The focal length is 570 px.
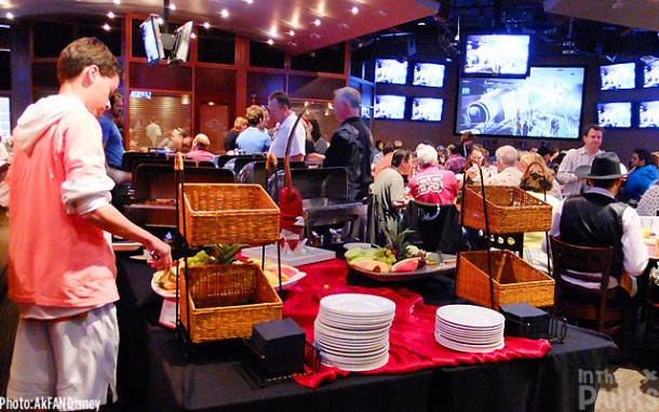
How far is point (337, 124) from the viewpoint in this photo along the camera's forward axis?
571 inches

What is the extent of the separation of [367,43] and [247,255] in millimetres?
11641

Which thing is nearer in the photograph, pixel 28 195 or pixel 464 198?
pixel 28 195

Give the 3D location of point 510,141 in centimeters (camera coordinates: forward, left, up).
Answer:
(1669, -530, 190)

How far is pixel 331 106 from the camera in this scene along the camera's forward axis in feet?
46.7

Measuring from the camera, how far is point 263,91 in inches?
522

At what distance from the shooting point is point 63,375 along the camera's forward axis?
1769 mm

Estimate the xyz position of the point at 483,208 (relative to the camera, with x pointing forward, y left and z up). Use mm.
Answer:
(2141, -579, -8)

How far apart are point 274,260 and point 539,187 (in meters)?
2.85

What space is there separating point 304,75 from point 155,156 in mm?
9477

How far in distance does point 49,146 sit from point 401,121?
16.0m

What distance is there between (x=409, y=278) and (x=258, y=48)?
11.7 m

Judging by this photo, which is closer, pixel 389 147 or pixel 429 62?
pixel 389 147

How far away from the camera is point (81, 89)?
6.01ft

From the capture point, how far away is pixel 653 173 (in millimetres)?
6855

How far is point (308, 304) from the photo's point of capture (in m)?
2.17

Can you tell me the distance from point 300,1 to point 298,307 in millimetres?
7450

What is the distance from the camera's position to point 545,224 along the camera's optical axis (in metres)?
2.19

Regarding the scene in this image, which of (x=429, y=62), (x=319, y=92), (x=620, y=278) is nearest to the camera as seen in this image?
(x=620, y=278)

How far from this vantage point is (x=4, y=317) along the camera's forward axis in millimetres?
4398

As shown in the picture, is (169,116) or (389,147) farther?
(169,116)

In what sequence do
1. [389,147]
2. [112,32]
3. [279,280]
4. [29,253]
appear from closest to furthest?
[29,253]
[279,280]
[389,147]
[112,32]

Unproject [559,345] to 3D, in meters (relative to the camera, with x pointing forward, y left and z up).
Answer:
(1.90, -0.77, -0.47)
